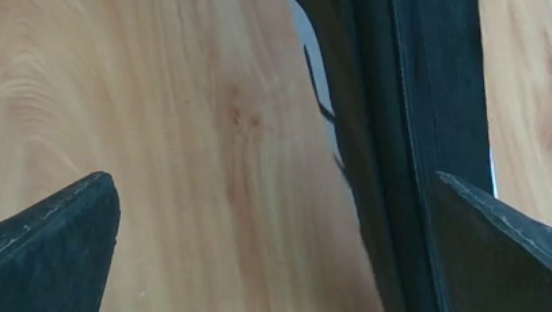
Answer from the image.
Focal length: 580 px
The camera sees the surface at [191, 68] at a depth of 30cm.
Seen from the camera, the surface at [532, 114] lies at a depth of 44cm.
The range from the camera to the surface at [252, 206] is 30cm.
